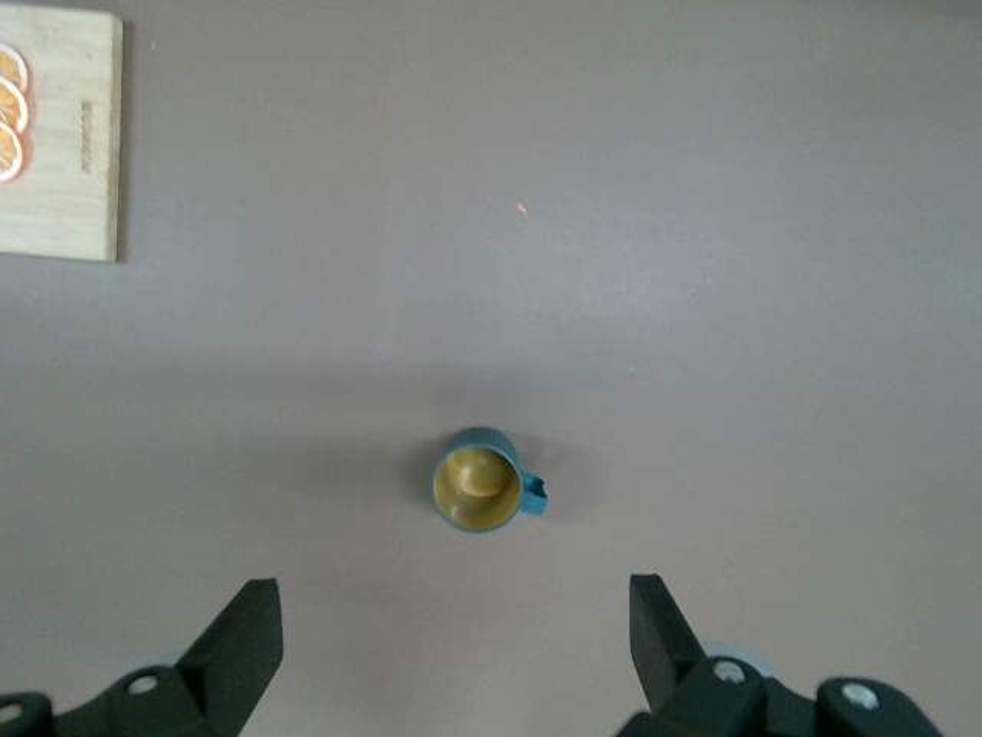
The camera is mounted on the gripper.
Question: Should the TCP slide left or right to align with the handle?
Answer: That's right.

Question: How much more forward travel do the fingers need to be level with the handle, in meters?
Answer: The handle is 0.387 m ahead.

